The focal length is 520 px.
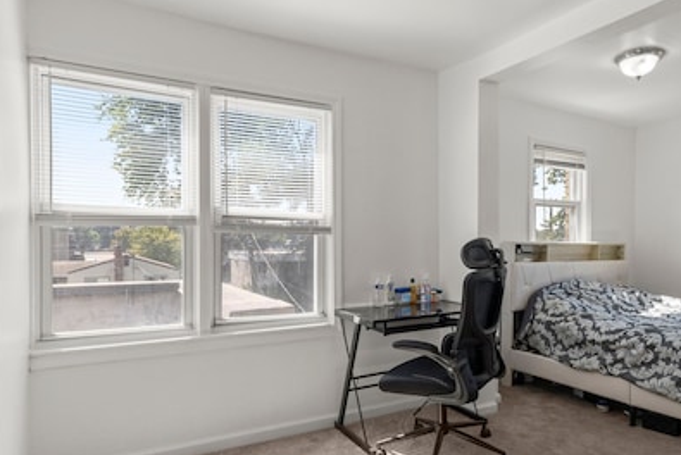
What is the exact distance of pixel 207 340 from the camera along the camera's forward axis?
3.10 m

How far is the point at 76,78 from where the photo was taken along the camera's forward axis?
9.63 feet

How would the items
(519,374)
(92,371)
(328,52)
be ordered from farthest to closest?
(519,374), (328,52), (92,371)

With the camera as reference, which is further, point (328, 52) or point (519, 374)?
point (519, 374)

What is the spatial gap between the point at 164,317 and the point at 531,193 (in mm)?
3306

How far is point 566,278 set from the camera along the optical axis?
4462 mm

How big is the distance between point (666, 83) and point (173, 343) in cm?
415

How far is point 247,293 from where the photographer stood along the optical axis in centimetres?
330

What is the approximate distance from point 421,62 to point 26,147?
7.92ft

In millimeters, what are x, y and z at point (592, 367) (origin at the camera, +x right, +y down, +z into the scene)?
(1771, 990, 3388)

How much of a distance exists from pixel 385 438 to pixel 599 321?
5.81 feet

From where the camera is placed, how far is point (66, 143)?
115 inches

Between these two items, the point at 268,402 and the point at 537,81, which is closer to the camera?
the point at 268,402

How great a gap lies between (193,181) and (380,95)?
1391mm

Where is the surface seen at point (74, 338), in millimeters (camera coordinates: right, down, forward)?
(-1344, 582, 2892)

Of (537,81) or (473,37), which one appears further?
(537,81)

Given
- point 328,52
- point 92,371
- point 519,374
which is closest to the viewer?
point 92,371

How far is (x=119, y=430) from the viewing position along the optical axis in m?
2.90

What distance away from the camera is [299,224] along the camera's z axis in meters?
3.41

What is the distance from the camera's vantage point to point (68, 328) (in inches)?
115

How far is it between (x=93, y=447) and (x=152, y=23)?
7.46 feet

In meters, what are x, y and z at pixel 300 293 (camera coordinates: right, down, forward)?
(-0.24, 0.44, 3.46)

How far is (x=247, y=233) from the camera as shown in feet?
10.8
